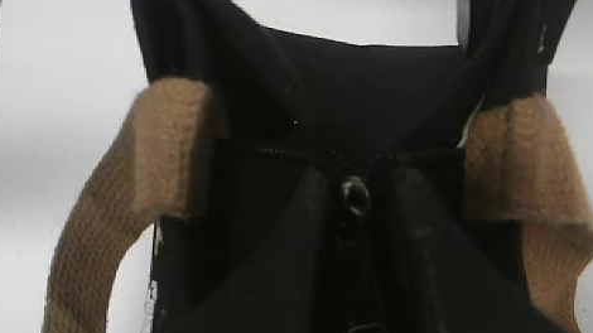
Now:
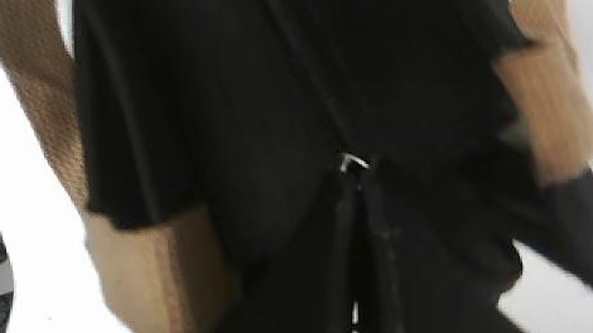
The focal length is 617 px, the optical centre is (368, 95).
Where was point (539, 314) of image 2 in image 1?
out of view
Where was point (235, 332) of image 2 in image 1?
on the gripper
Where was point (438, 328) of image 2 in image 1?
on the gripper
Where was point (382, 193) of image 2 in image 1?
on the gripper
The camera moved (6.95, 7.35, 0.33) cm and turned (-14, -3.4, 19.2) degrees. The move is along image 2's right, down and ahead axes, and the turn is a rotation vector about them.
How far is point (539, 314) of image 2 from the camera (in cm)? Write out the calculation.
In image 1: out of view, so can't triangulate
Estimated depth ≈ 29.3 cm
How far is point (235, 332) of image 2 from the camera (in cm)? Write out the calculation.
In image 1: it moves with the camera, so can't triangulate
Estimated depth ≈ 7.0 cm
